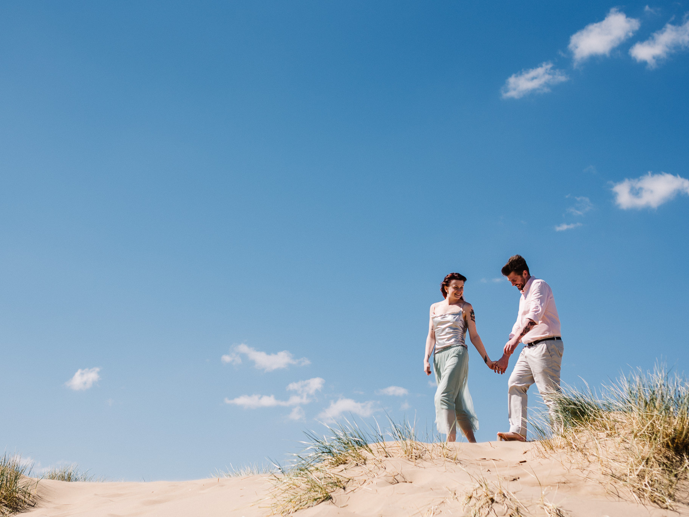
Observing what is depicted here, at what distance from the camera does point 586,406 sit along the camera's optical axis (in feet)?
15.3

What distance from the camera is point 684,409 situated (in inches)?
152

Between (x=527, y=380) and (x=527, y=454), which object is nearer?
(x=527, y=454)

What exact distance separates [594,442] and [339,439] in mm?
2220

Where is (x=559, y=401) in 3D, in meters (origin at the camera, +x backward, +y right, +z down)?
(-4.98, 2.21, 1.47)

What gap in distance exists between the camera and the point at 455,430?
5.86m

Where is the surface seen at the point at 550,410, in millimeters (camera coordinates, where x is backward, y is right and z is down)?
(-4968, 2113, 1566)

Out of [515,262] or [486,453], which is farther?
[515,262]

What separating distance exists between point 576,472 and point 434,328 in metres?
2.77

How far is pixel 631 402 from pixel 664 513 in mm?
1204

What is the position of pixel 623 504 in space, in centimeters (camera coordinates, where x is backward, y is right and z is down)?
(-333, 192, 169)

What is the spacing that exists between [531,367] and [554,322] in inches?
23.6

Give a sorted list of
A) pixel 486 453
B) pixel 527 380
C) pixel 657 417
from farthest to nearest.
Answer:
1. pixel 527 380
2. pixel 486 453
3. pixel 657 417

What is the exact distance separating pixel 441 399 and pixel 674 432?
2671 mm

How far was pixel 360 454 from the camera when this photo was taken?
4341 millimetres

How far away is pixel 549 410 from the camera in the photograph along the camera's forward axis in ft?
16.4

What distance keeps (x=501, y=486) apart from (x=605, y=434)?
53.3 inches

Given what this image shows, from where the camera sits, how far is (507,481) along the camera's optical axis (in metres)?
3.70

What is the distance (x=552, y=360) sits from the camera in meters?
5.62

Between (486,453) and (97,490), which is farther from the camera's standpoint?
(97,490)

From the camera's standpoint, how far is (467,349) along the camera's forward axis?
6.23m

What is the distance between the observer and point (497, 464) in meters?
4.29

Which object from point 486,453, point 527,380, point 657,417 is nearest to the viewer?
point 657,417
